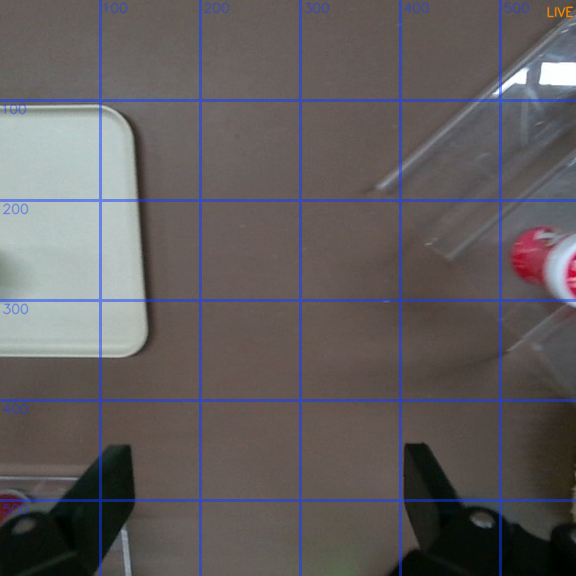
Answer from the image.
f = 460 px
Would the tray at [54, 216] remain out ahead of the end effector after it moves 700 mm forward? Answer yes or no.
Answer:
no
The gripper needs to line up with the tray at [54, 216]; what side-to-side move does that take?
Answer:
left: 254 mm
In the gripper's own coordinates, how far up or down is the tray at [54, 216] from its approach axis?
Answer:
up: 86 mm
